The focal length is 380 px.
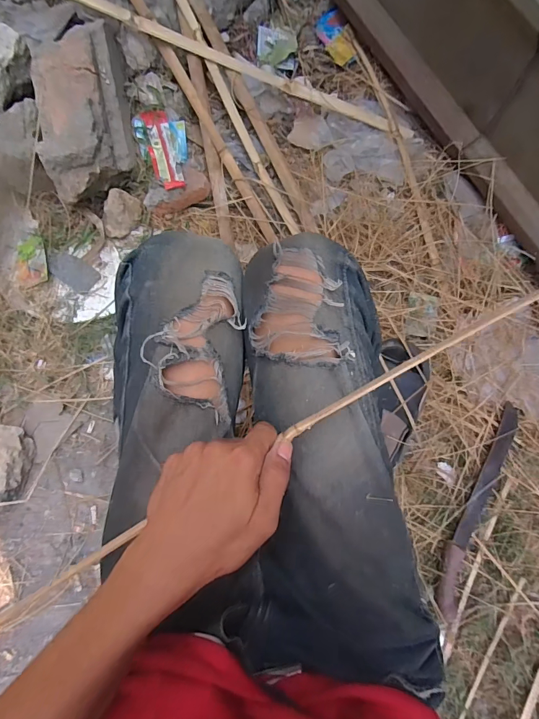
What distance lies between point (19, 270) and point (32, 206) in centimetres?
13.4

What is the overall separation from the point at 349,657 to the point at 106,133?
2.912ft

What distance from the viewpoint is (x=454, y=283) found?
0.791 meters

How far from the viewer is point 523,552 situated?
2.339ft

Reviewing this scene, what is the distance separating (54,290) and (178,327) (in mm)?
593

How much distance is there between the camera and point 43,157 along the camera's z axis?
0.692 m

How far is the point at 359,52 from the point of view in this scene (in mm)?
890

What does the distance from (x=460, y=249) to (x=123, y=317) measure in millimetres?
751

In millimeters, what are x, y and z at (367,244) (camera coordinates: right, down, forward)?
(209, -244, 810)

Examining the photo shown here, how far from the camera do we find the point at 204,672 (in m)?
0.322

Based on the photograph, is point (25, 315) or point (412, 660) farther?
point (25, 315)

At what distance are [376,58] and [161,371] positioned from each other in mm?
954

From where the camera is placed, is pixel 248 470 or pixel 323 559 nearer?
pixel 248 470

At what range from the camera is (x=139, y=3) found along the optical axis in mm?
824

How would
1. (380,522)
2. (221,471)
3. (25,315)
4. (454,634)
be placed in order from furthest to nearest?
(25,315) > (454,634) > (380,522) > (221,471)

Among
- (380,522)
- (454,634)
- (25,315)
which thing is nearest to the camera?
(380,522)

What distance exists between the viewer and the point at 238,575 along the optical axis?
1.348 ft

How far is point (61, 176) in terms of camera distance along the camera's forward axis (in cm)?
72.1

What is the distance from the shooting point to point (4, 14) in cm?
81.3

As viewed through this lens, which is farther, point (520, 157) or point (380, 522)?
point (520, 157)

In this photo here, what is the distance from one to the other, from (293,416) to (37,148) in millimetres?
708

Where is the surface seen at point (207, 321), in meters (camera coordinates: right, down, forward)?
(-0.057, -0.035, 0.351)

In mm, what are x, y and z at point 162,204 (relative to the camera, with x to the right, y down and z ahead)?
(-227, -329, 810)
